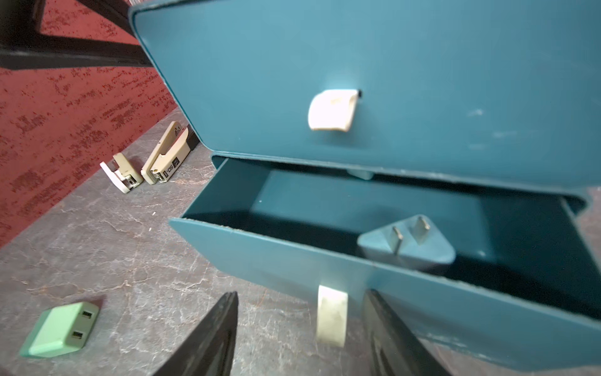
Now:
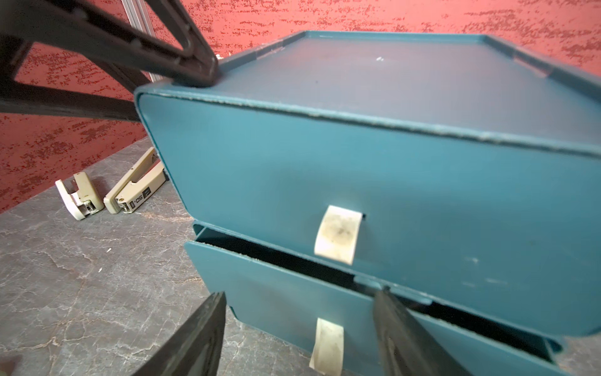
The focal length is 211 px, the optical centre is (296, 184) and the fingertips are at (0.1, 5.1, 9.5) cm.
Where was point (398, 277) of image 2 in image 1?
[404, 161]
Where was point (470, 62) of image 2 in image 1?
out of view
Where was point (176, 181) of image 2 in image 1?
[188, 109]
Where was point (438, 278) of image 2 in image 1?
[443, 148]
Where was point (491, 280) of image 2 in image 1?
[498, 134]
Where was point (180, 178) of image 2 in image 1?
[188, 103]
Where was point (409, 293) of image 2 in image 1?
[419, 176]
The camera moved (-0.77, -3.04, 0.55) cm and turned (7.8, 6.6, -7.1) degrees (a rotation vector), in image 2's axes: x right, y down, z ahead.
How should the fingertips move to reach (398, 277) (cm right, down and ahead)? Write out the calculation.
Same point in image 1: (404, 161)
Lens distortion: small, but non-square pixels can throw off triangulation
Depth ≈ 9.4 cm
Right of the camera ≈ 4.5 cm
Down from the camera ≈ 3.9 cm
Offset = (right, down, depth) − fingertips = (4.5, 3.9, 9.4) − (0.1, 5.1, 9.5) = (4.4, -1.2, -0.1) cm
Would the fingertips close on that exact spot? maybe
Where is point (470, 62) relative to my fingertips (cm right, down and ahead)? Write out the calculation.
Same point in image 1: out of view, so can't triangulate
Depth ≈ 12.2 cm
Right of the camera ≈ 10.1 cm
Down from the camera ≈ -6.6 cm
Offset = (right, down, depth) − fingertips = (10.1, -6.6, 12.2) − (0.1, 5.1, 9.5) = (10.0, -11.7, 2.7) cm
Would the fingertips close on that exact spot? no
